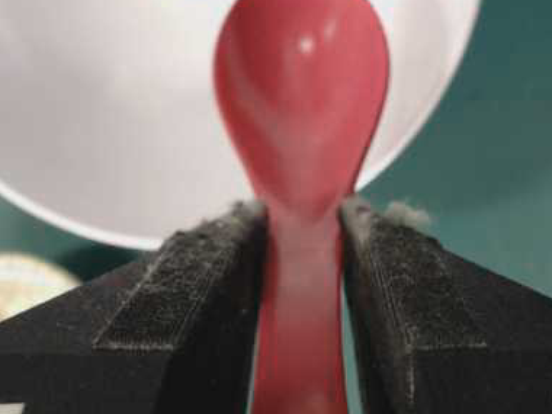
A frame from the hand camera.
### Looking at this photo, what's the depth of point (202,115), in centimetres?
~26.2 centimetres

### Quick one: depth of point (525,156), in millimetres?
~277 millimetres

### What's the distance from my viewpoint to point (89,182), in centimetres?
~23.1 centimetres

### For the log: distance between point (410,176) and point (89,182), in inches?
~4.0 inches

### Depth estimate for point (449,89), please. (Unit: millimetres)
~274 millimetres

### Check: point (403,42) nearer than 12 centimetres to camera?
no

